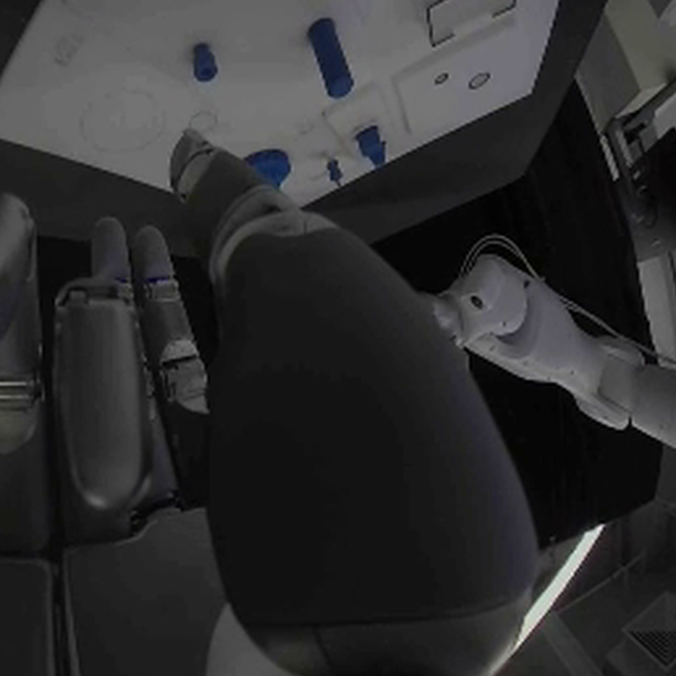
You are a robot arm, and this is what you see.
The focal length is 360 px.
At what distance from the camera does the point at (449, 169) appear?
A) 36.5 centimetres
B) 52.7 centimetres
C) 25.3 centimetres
B
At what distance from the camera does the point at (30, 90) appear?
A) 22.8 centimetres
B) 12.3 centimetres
B
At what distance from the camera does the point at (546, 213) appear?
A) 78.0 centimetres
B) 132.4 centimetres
B
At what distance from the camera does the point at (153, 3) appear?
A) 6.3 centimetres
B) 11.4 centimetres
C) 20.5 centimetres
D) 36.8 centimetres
B
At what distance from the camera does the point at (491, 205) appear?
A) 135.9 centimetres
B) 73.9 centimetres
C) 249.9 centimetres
A
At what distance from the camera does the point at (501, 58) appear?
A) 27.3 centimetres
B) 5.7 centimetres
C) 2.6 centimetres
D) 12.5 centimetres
A
